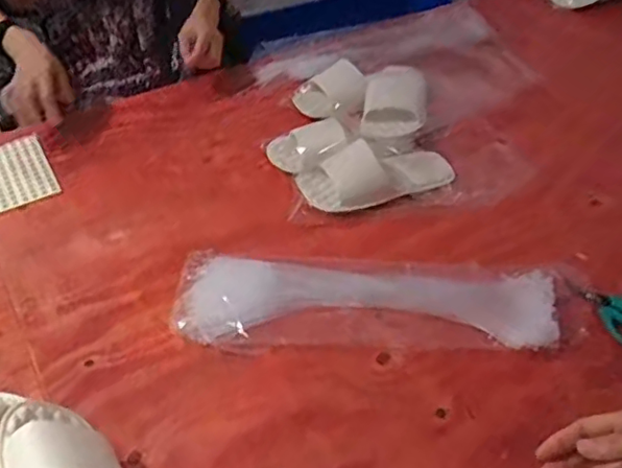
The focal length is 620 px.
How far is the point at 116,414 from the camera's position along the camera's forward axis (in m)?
0.642

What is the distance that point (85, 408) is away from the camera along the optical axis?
25.59 inches

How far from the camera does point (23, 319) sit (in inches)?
29.01

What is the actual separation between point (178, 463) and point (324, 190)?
1.365 feet

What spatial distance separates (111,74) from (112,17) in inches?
4.09

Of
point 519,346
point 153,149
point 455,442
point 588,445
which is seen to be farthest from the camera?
point 153,149

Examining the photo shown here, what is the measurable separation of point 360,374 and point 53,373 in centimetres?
33.5

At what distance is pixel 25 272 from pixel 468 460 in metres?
0.572

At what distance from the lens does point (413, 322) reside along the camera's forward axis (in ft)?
2.327

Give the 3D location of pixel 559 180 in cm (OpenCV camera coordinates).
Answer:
(34.2, -7.4, 85.6)

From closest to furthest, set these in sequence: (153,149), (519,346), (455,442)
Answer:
(455,442) < (519,346) < (153,149)

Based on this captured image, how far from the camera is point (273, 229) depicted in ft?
2.746

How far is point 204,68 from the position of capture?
3.535 ft

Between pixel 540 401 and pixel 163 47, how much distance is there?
0.911m

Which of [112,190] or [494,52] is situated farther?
[494,52]

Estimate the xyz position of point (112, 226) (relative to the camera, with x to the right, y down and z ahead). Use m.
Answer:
(-0.273, -0.011, 0.856)

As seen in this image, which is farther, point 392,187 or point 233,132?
point 233,132

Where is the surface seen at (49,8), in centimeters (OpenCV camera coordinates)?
(-47.1, -40.6, 112.3)

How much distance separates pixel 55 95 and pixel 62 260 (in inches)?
13.50

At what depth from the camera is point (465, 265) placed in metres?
0.782

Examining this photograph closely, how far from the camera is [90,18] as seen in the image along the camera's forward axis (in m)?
1.133

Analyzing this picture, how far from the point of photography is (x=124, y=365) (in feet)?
2.230
